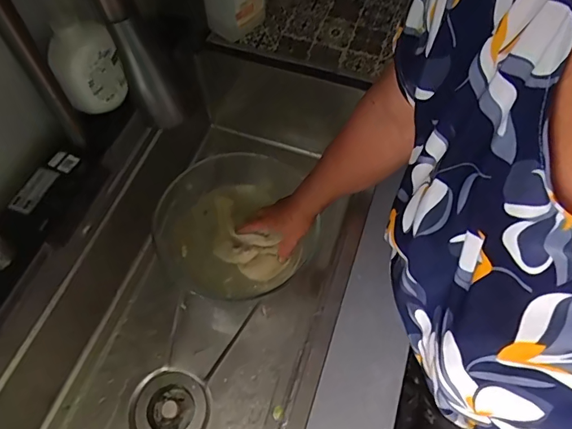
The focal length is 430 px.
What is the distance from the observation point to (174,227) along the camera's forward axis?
0.76m

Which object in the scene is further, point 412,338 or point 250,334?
point 250,334

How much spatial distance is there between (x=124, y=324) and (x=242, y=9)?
1.814 ft

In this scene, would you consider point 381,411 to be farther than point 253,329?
No

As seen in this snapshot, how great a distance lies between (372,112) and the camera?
46.4 cm

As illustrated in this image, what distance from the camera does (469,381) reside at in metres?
0.29

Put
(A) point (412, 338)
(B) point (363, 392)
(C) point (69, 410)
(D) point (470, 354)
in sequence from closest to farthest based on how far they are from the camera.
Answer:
(D) point (470, 354)
(A) point (412, 338)
(B) point (363, 392)
(C) point (69, 410)

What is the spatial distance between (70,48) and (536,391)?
1.971 feet

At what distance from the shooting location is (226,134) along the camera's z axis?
868mm

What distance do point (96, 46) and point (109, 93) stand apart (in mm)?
63

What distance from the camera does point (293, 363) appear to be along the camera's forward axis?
68.3 centimetres

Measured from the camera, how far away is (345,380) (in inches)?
19.19

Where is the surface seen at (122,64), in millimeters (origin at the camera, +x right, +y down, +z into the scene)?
(-226, -207, 590)

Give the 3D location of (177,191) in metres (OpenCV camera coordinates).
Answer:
(-0.184, -0.040, 0.724)

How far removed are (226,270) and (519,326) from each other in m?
0.55

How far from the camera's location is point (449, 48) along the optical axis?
28.8 centimetres

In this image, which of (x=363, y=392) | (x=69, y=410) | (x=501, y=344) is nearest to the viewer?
(x=501, y=344)

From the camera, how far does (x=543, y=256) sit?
0.22m

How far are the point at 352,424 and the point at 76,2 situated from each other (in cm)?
57.1

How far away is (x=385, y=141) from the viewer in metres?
0.48

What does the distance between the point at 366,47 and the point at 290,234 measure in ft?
1.20

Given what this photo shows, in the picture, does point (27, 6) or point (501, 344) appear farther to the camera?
point (27, 6)

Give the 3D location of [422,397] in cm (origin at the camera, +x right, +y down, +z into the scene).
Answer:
(16.7, 22.4, 52.4)
